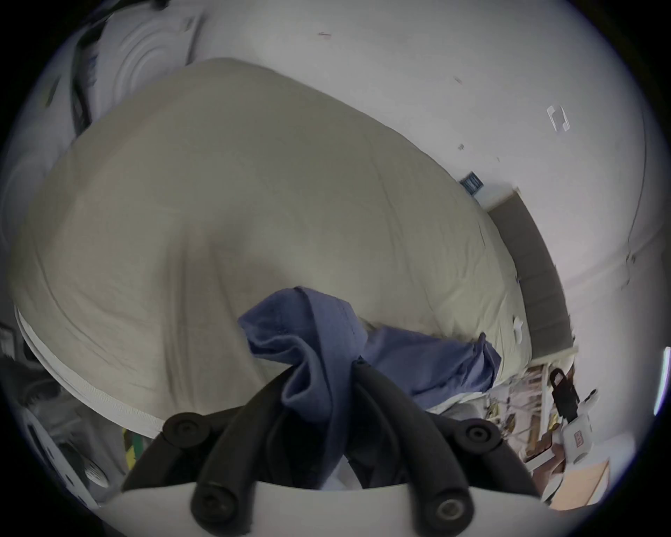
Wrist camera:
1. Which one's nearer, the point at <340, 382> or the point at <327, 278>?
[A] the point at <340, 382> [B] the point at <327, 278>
[A] the point at <340, 382>
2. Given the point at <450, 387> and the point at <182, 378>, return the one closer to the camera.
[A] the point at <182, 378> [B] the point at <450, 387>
[A] the point at <182, 378>
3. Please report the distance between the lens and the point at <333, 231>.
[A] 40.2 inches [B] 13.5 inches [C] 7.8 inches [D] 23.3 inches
[B] 13.5 inches
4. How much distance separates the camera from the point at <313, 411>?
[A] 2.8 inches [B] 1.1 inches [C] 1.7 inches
[A] 2.8 inches
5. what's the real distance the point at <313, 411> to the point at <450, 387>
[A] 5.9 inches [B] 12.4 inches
[B] 12.4 inches
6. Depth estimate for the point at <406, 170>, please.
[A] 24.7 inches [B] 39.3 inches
[A] 24.7 inches
